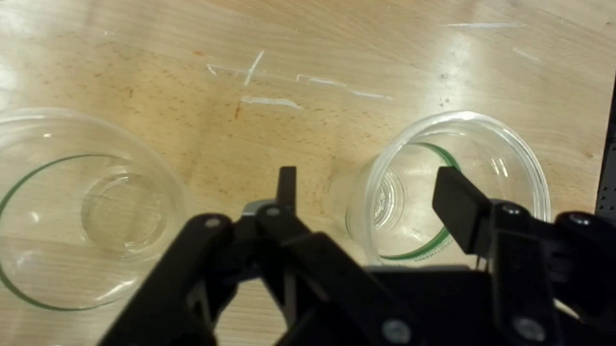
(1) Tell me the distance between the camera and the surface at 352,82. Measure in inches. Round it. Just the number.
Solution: 10
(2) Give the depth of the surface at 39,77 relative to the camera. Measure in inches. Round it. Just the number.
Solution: 8
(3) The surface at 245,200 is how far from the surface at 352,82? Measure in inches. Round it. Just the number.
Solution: 5
